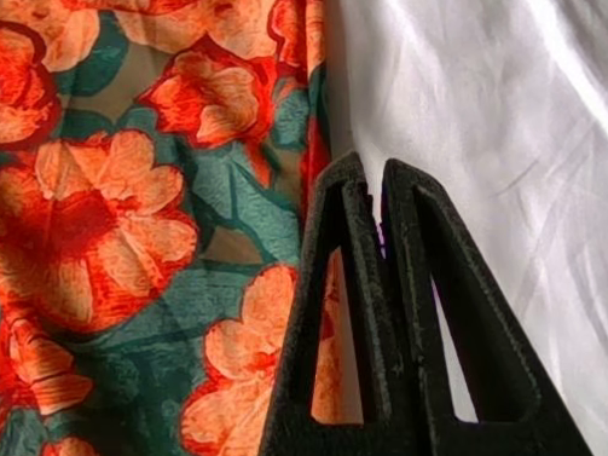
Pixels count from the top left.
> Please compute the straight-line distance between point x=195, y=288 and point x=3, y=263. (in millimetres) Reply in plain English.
The direct distance between point x=195, y=288 and point x=3, y=263 works out to 76 millimetres.
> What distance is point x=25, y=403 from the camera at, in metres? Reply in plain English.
Measured from the camera, point x=25, y=403 is 0.294 metres away.
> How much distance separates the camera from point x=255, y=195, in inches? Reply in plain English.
Looking through the camera, point x=255, y=195 is about 13.0 inches away.
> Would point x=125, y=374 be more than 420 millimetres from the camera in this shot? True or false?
False
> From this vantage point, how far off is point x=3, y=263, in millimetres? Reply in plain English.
The depth of point x=3, y=263 is 310 millimetres.
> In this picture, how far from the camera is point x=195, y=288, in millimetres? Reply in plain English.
From the viewpoint of this photo, point x=195, y=288 is 313 millimetres away.
